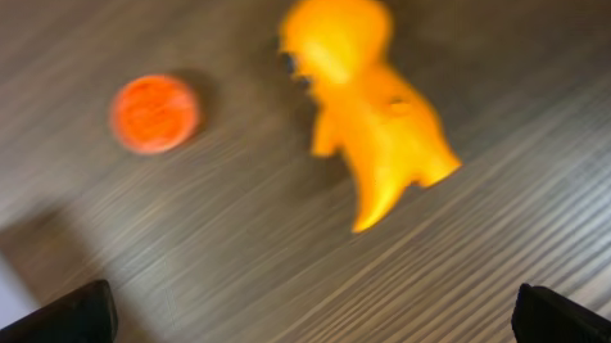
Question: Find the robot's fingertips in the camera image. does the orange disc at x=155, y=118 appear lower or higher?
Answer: The orange disc at x=155, y=118 is higher in the camera image.

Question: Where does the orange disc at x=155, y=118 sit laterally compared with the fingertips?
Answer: 0.115 m left, roughly.

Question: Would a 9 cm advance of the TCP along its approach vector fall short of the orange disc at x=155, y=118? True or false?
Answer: True

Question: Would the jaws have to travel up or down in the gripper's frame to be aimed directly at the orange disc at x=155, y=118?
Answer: Go down.

